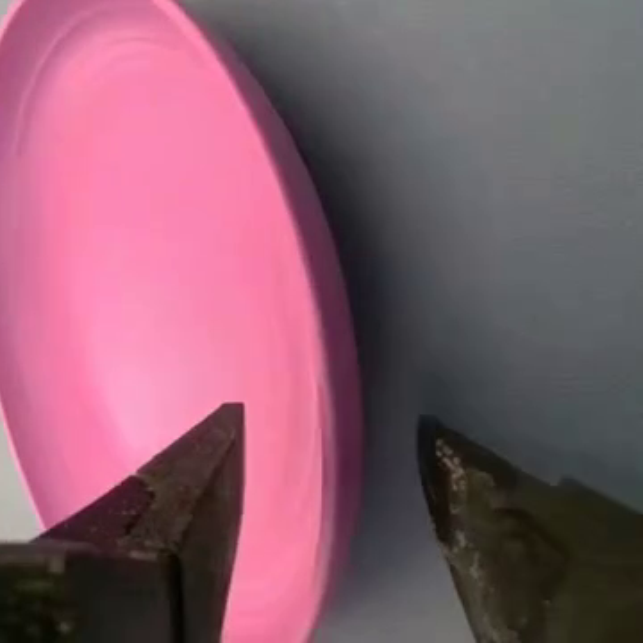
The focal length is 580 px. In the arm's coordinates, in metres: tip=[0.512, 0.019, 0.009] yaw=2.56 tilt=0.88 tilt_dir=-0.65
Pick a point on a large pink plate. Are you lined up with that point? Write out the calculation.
Large pink plate: pixel (163, 304)
Going straight down, the gripper lands at: (378, 401)
Offset right in the picture ≈ -0.072 m
Offset up in the picture ≈ 0.007 m
Picture right, in the arm's axes = (cos(yaw), sin(yaw)) = (cos(2.56), sin(2.56)) = (-0.836, 0.549)
Picture up, in the arm's axes = (-sin(yaw), cos(yaw)) = (-0.549, -0.836)
Move = offset right × picture right + offset up × picture up = -0.072 × (-0.836, 0.549) + 0.007 × (-0.549, -0.836) = (0.056, -0.045) m
Goal = tip + move = (0.512, 0.019) + (0.056, -0.045) = (0.568, -0.026) m
Length of the move = √(0.056² + (-0.045)²) = 0.072 m
Lined up (within 0.02 m)? 0.072 ≥ 0.02, so no
